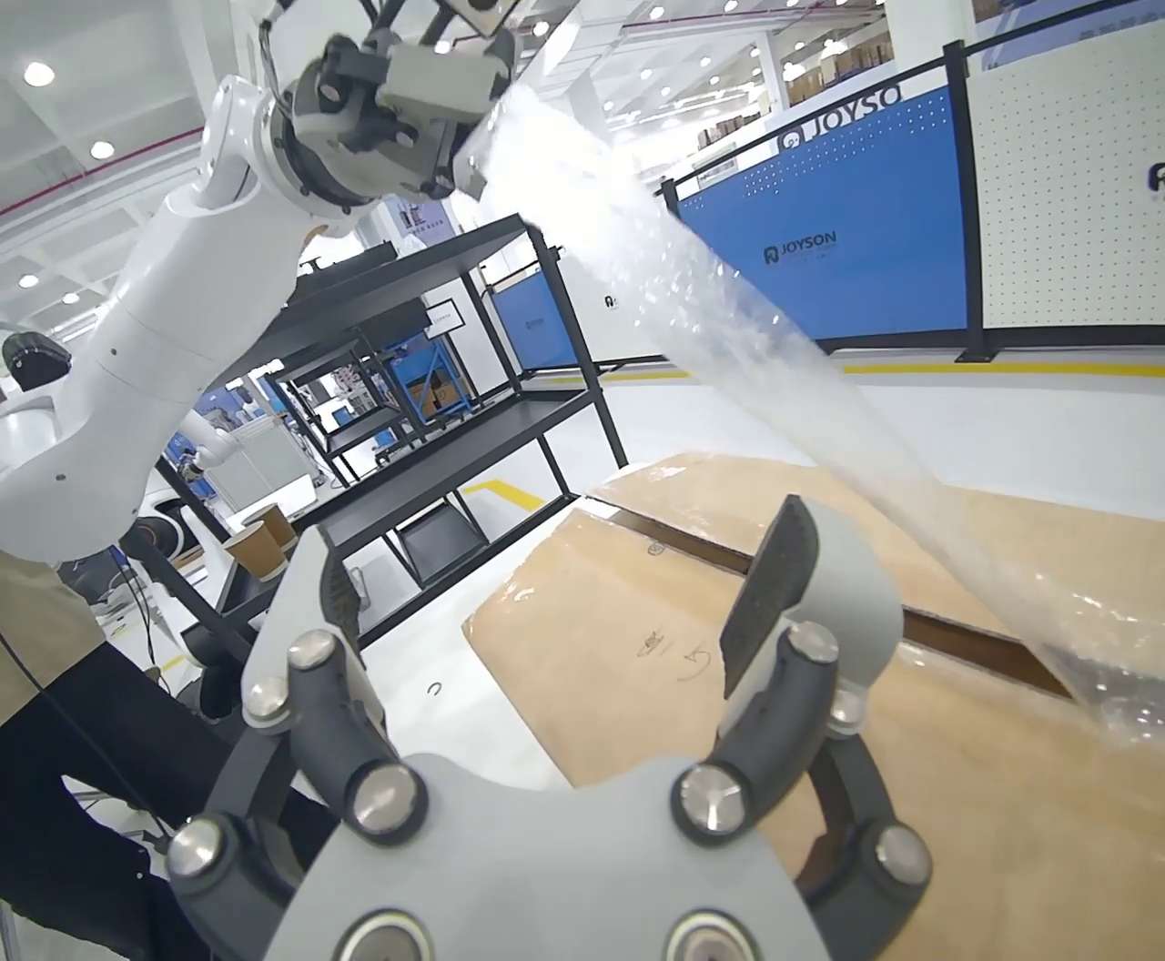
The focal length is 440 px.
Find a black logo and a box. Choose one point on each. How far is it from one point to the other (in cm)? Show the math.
Black logo: pixel (803, 245), depth ≈ 186.7 cm
Box: pixel (993, 815), depth ≈ 11.2 cm
Offset across the image ≈ 145.6 cm
Depth offset = 186.7 - 11.2 = 175.5 cm
Total distance = √(offset across the image² + depth offset²) = √(145.6² + 175.5²) = 228.0 cm
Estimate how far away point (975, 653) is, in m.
0.144
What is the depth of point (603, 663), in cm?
21.2
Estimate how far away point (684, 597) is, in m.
0.224
